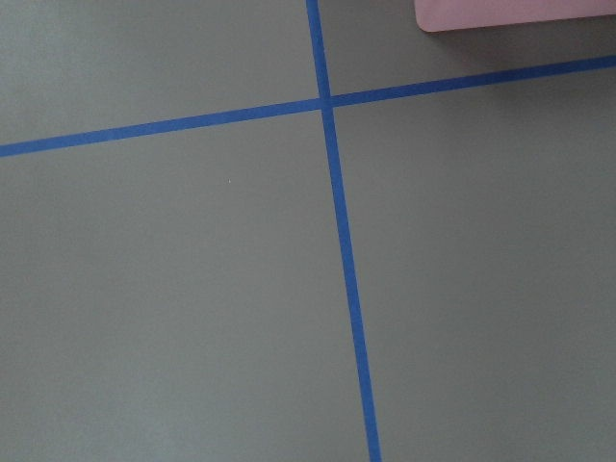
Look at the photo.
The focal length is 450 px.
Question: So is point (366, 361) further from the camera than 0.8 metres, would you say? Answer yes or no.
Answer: no

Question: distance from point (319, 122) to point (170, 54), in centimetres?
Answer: 14.0

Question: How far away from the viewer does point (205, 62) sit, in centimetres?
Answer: 38.3

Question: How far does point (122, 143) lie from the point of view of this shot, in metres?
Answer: 0.385

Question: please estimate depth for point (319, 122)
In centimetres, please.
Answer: 38.4

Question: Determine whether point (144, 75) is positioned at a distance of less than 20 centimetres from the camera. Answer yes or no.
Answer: no

